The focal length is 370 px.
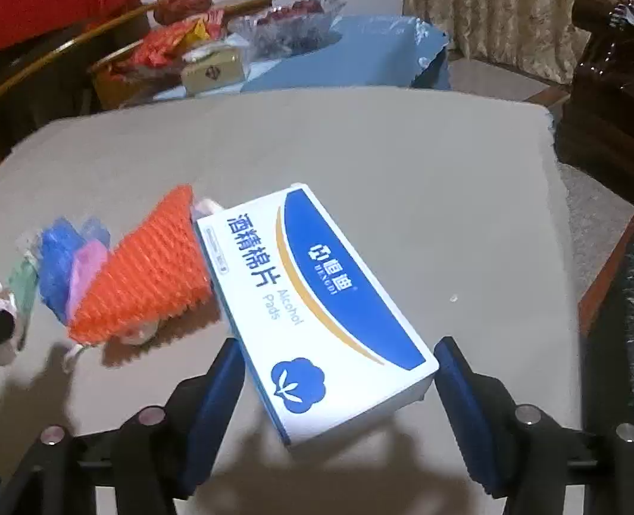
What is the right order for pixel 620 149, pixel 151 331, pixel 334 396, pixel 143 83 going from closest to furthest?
pixel 334 396 < pixel 151 331 < pixel 143 83 < pixel 620 149

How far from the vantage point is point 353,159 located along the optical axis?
363mm

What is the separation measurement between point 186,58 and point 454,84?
151.7 cm

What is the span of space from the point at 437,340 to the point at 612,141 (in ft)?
3.812

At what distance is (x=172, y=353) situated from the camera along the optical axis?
24.3 cm

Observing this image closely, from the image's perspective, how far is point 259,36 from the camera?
658 millimetres

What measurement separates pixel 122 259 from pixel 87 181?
33.9cm

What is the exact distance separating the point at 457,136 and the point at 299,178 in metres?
0.180

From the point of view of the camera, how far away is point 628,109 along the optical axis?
74.6 cm

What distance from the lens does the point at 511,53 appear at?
171.6 centimetres

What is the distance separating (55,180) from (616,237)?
1392 millimetres

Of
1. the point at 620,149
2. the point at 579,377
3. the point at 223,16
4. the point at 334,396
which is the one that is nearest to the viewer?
the point at 334,396

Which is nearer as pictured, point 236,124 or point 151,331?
point 151,331

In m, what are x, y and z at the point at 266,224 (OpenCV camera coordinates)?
(-0.021, -0.014, 0.149)

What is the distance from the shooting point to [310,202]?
0.516 ft

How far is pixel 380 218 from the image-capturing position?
11.69 inches

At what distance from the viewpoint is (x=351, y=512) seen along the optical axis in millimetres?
154

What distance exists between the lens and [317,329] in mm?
117

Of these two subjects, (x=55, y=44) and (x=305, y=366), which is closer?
(x=305, y=366)

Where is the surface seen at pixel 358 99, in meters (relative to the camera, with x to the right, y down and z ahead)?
(0.054, -0.214, 0.460)

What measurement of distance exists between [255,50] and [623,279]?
758 millimetres

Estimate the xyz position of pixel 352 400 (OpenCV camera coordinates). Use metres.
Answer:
(0.010, 0.042, 0.101)
